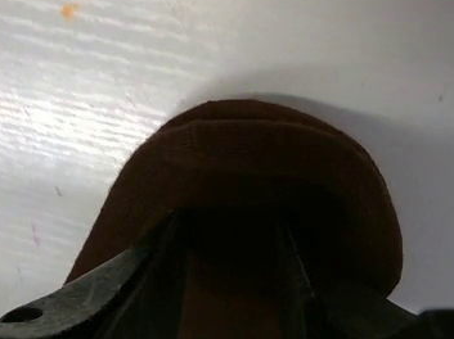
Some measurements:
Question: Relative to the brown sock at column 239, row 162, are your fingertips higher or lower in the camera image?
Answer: The fingertips are lower in the camera image.

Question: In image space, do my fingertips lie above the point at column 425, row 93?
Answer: No.

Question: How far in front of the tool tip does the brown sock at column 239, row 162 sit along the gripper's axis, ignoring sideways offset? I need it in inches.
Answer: 0.2 in or so.

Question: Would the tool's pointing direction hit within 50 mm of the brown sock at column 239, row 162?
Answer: Yes.

